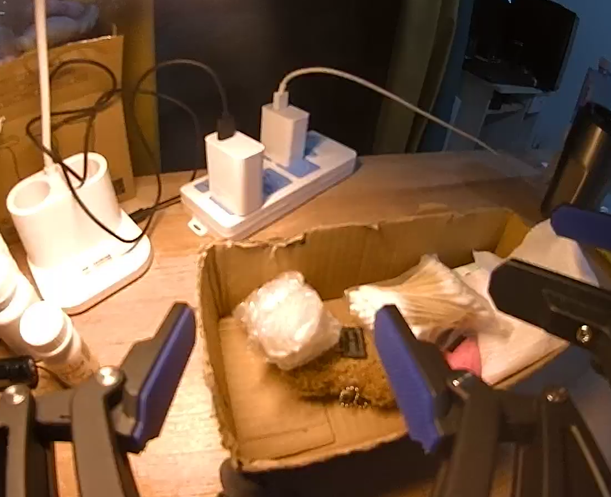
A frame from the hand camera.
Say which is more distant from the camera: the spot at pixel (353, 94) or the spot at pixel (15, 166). The spot at pixel (353, 94).
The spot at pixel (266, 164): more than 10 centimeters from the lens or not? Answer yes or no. Yes.
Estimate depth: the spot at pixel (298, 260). Around 22.0 centimeters.
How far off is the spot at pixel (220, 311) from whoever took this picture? Around 22.6 centimeters.
